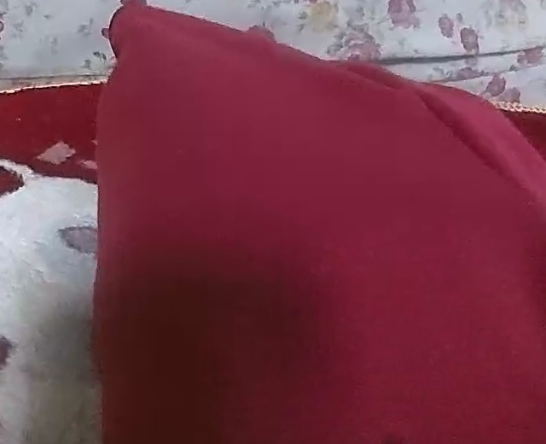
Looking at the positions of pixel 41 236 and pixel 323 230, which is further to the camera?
pixel 41 236

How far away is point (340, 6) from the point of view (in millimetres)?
356

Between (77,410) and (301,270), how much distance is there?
0.254 feet

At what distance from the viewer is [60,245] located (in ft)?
0.624

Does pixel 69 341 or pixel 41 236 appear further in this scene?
pixel 41 236

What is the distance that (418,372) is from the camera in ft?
0.411

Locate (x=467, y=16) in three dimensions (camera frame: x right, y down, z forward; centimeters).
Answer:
(16.2, -17.3, 39.1)

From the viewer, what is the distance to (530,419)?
4.95 inches

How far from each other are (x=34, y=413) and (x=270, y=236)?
0.086 metres

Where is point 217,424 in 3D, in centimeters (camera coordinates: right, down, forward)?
(-1.1, 4.4, 10.8)

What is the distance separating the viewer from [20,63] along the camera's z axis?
304 mm

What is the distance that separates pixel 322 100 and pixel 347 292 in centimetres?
8.8

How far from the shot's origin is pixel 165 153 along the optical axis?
158 mm

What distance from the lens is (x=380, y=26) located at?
37.1 centimetres

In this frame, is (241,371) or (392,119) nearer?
(241,371)

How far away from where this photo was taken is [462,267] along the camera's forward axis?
153mm

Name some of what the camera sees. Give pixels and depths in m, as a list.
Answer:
- red cloth (335, 334): 0.125 m

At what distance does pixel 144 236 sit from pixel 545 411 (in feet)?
0.408
